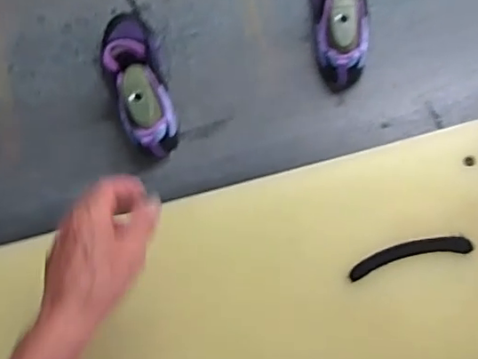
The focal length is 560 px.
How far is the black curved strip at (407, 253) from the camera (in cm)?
61.3
